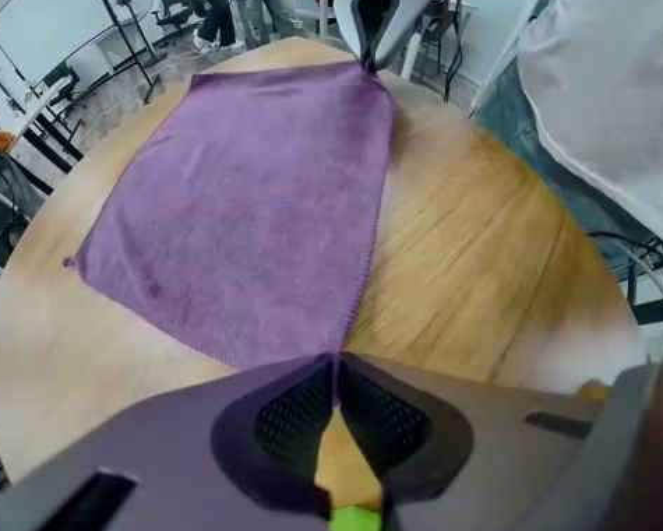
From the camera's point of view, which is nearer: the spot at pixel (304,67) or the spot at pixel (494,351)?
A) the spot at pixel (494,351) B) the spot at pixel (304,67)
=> A) the spot at pixel (494,351)
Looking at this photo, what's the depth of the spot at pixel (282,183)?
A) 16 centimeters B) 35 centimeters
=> A) 16 centimeters
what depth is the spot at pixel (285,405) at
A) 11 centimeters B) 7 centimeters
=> B) 7 centimeters
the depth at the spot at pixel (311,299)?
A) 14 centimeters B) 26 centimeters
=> A) 14 centimeters
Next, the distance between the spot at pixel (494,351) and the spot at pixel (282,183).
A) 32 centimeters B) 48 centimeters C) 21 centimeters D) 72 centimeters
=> C) 21 centimeters
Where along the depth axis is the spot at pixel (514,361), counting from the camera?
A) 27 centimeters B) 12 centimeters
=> B) 12 centimeters
